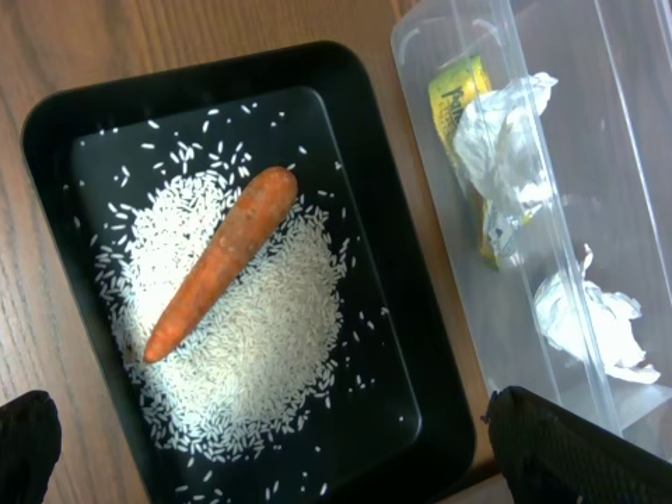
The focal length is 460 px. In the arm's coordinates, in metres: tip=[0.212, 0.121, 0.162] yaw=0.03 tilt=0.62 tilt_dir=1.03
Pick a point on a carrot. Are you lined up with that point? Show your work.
Carrot: at (259, 210)
Where the gripper would land if lowered straight down: (163, 330)
Gap right in the image ~ 0.049 m
Gap up in the image ~ 0.065 m
Image right, in the arm's axes = (cos(yaw), sin(yaw)) = (cos(0.03), sin(0.03)) = (1.000, 0.030)
Image up, in the arm's axes = (-sin(yaw), cos(yaw)) = (-0.030, 1.000)
Move = gap right * image right + gap up * image up = 0.049 * (1.000, 0.030) + 0.065 * (-0.030, 1.000) = (0.047, 0.066) m
New position = tip + move = (0.212, 0.121) + (0.047, 0.066) = (0.259, 0.187) m
Length of the move = sqrt(0.047**2 + 0.066**2) = 0.081 m
Lined up (within 0.02 m)? 0.081 >= 0.02, so no
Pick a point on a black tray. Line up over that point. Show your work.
Black tray: at (396, 443)
Where the gripper would land if lowered straight down: (163, 330)
Gap right in the image ~ 0.157 m
Gap up in the image ~ -0.083 m
Image right, in the arm's axes = (cos(yaw), sin(yaw)) = (cos(0.03), sin(0.03)) = (1.000, 0.030)
Image up, in the arm's axes = (-sin(yaw), cos(yaw)) = (-0.030, 1.000)
Move = gap right * image right + gap up * image up = 0.157 * (1.000, 0.030) + (-0.083) * (-0.030, 1.000) = (0.159, -0.078) m
New position = tip + move = (0.212, 0.121) + (0.159, -0.078) = (0.371, 0.043) m
Length of the move = sqrt(0.159**2 + (-0.078)**2) = 0.177 m
Lined up to begin with (within 0.02 m)? 0.177 >= 0.02, so no
